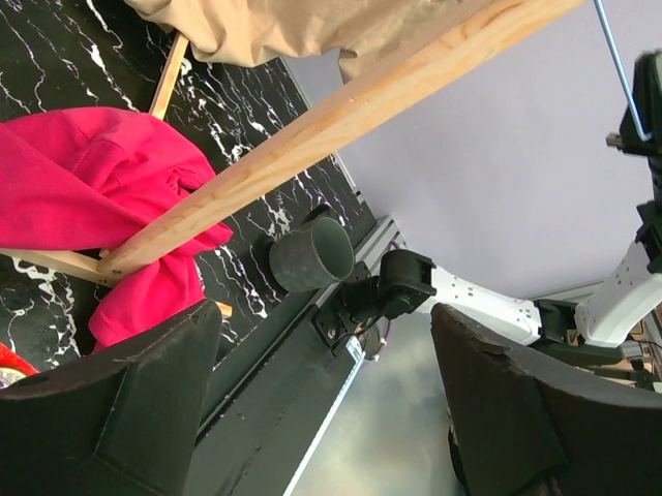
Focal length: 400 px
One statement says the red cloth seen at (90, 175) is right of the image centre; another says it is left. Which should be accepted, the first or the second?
The second

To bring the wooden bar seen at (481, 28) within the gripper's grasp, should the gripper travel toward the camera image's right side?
Yes

